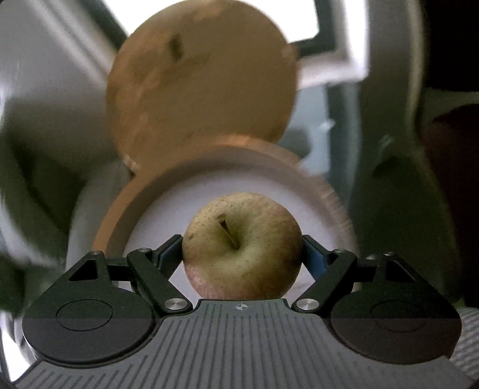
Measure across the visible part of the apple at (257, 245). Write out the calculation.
Actual span ≈ 6.4 cm
Edge pixels: (182, 245), (301, 245)
Apparent span = 301 - 182 = 119 px
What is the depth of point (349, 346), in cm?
4.1
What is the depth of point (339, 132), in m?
0.341
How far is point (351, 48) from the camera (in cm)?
37.8
